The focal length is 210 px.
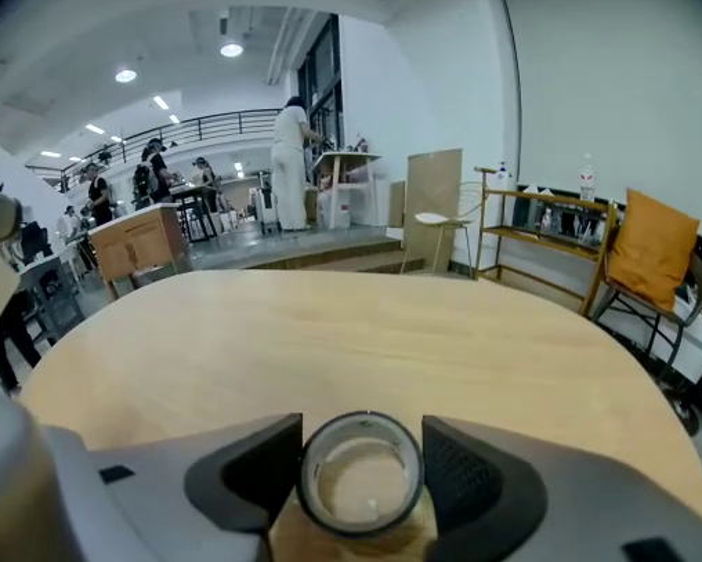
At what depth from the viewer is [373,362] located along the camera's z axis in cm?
16.4

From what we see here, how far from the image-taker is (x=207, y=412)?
0.119 metres

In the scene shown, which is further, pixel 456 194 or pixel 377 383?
pixel 456 194

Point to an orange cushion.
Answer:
(647, 253)

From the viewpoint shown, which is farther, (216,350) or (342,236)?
(342,236)

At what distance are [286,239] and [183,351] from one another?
1.829 metres

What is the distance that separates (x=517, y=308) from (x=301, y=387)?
274mm

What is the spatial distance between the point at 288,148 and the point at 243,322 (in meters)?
2.427

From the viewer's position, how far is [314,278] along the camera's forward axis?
0.360 metres

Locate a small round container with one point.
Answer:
(361, 474)

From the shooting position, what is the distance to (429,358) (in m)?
0.163

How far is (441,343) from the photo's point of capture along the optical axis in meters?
0.180

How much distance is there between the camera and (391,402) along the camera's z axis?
125 millimetres

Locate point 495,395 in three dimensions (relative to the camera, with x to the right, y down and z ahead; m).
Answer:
(0.106, 0.080, 0.118)

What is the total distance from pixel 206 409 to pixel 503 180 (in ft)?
4.436

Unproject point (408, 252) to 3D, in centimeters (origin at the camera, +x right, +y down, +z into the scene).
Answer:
(54.2, -28.4, 195.9)

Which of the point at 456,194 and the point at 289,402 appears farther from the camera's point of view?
the point at 456,194

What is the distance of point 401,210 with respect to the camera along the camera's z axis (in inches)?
81.93

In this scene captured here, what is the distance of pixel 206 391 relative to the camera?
0.452 feet
